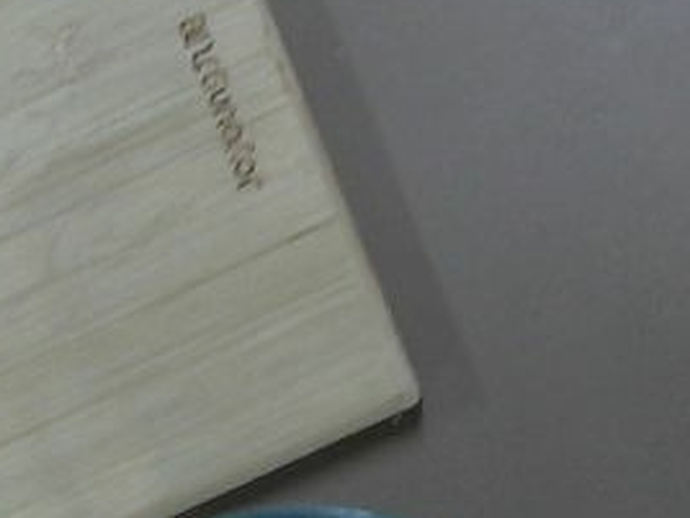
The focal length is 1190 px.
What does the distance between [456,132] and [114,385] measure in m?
0.139

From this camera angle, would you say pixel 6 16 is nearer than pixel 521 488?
No

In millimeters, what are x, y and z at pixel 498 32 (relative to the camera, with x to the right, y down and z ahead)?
(52, -78, 401)

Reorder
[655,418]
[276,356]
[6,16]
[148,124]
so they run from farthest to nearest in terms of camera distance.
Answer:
[6,16] > [148,124] > [276,356] > [655,418]

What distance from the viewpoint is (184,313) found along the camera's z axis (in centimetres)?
40.3

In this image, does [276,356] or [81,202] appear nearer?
[276,356]

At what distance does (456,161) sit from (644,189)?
64mm

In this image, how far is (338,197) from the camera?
39.8 centimetres

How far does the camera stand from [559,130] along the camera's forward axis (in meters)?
0.388

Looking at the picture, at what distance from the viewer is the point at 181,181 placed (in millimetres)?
412

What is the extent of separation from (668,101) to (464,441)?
0.128 meters

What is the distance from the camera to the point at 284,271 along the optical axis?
393 mm

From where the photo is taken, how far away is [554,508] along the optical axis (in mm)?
366

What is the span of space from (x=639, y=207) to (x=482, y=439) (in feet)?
0.292

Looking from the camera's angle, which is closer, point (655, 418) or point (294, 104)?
point (655, 418)

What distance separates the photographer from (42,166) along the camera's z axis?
432 millimetres

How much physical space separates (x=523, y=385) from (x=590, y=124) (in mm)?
88

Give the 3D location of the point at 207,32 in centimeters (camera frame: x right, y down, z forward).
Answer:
(-4.8, -7.9, 42.0)

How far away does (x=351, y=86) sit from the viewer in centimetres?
41.5

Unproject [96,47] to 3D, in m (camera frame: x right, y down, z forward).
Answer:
(-0.088, -0.076, 0.434)

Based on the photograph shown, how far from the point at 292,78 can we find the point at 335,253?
66 mm

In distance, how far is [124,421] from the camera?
402 mm

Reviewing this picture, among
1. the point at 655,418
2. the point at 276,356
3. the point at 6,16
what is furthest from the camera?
the point at 6,16
